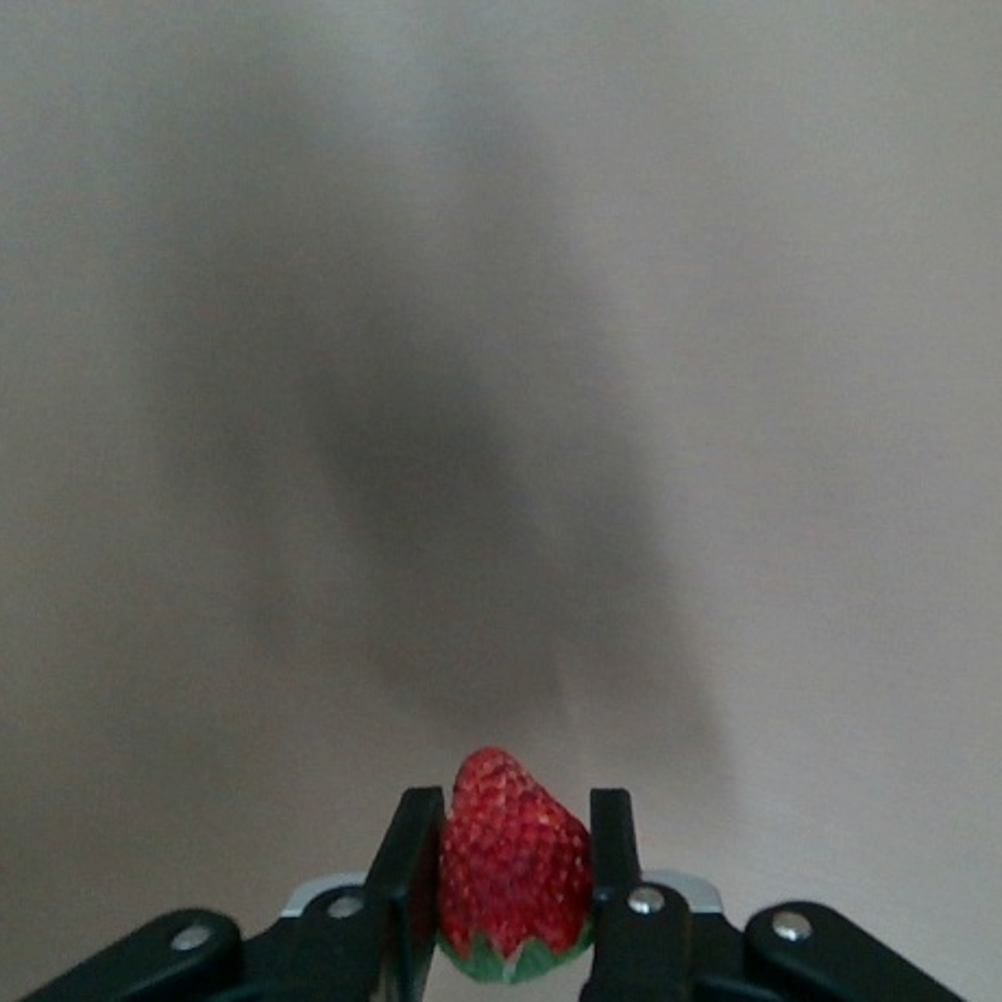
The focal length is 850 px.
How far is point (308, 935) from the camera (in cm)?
11.0
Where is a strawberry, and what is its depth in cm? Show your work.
Pixel: (515, 850)
Opposite edges: (511, 982), (520, 764)
Size in the image = √((520 − 511)² + (982 − 764)²) = 218 px
Actual size ≈ 3.4 cm
Depth = focal length × actual size / size in the image = 850 × 3.4 / 218 = 13.3 cm
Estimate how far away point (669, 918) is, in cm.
11.3
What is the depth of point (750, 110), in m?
0.229
